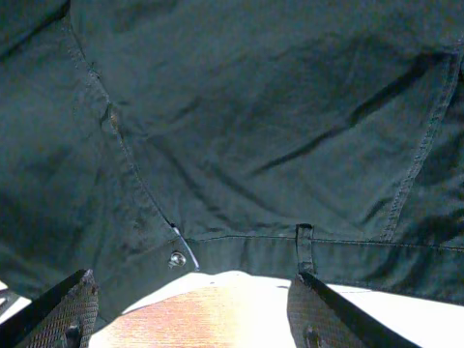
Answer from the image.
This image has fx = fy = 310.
Question: What's the along-axis gap between the gripper tips and the garment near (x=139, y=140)? In cm, please. Number only.
Answer: 21.2

Question: Does the garment lie left or right of the jaws?
Answer: left

